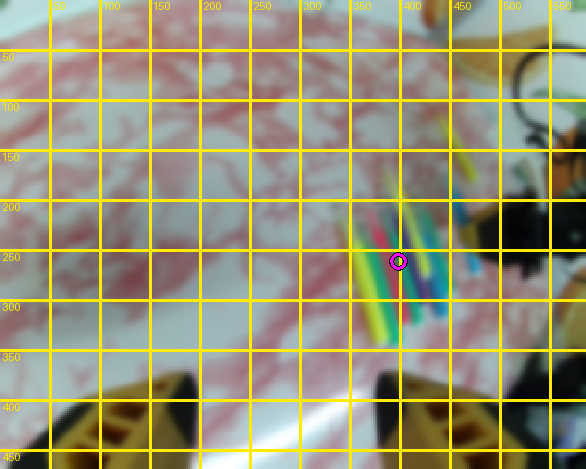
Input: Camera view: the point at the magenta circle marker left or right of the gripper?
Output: Right
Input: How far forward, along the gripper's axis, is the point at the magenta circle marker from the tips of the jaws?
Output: 17.7 cm
